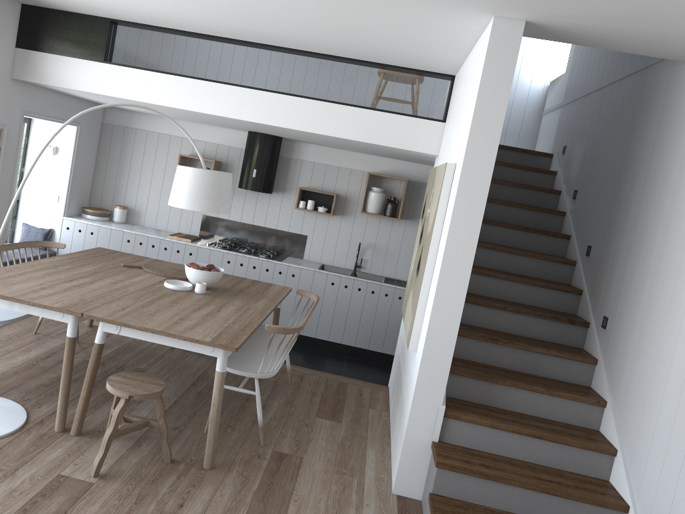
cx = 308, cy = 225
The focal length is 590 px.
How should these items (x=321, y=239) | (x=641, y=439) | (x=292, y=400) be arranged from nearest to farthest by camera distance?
(x=641, y=439) → (x=292, y=400) → (x=321, y=239)

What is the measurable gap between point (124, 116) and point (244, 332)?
4.70m

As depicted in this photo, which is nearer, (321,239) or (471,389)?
(471,389)

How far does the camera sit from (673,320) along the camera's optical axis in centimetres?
310

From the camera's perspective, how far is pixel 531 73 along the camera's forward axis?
6.79 metres

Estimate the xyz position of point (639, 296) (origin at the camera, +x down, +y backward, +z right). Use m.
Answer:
(0.43, -3.54, 1.98)

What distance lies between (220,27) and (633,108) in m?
3.23

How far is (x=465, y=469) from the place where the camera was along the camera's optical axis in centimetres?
322

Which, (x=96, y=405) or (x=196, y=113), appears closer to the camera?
(x=96, y=405)

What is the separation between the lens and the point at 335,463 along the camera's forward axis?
3.79 m

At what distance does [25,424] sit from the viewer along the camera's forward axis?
3.54 m

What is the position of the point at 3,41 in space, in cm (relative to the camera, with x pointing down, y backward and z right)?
(-167, -538, -278)

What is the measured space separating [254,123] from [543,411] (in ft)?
11.1

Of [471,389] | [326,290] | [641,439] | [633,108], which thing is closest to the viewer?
[641,439]

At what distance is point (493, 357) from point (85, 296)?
272 cm

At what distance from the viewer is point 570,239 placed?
16.1 ft

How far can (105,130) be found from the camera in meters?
7.47

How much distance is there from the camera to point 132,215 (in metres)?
7.50

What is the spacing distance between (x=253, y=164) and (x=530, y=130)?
3.23 m

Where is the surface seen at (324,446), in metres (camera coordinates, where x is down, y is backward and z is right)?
(1.50, -4.00, 0.11)

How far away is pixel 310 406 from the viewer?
465 cm

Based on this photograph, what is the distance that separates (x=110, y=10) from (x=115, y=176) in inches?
110

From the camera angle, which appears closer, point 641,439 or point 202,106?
point 641,439
